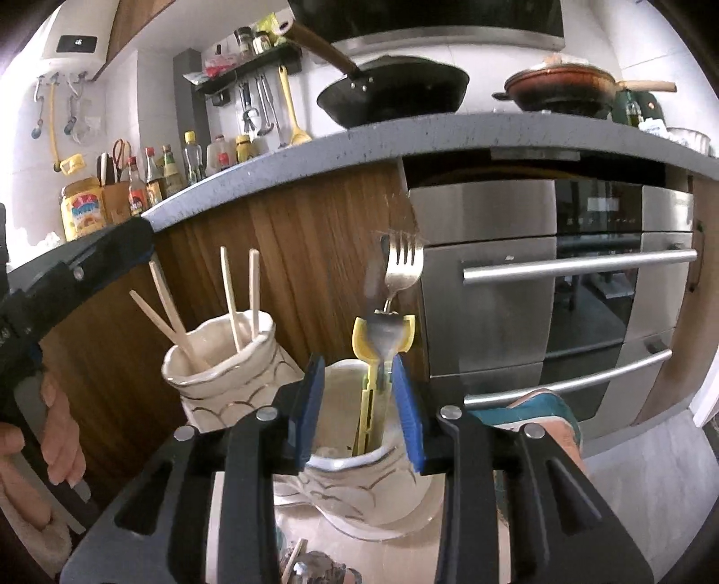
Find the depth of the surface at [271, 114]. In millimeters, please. around 764 mm
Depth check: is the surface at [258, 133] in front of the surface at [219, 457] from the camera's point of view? no
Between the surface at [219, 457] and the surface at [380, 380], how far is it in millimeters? around 98 mm
